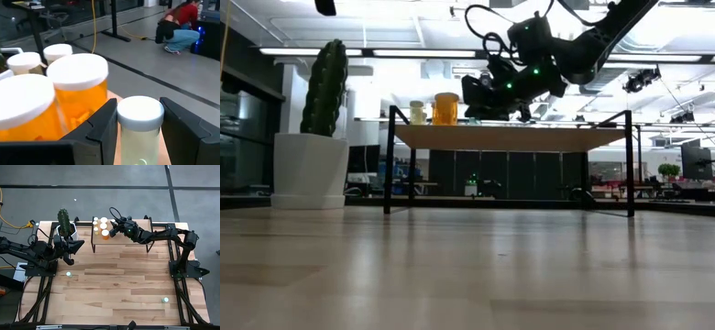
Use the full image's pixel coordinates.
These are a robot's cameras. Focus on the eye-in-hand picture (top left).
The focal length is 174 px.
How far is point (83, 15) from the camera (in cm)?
362.0
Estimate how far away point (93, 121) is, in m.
0.072
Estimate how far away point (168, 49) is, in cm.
256.9
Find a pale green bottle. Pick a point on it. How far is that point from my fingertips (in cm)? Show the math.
Where the fingertips would meet: at (140, 104), depth ~ 10.9 cm
Pale green bottle: at (139, 134), depth ~ 8.9 cm
Forward = object depth - fingertip depth = 8.9 - 10.9 = -2.0 cm
Right of the fingertips ~ -0.3 cm
Down from the fingertips ~ 1.2 cm
Distance = sqrt(forward**2 + right**2 + down**2) = sqrt((-2.0)**2 + (-0.3)**2 + 1.2**2) = 2.4 cm
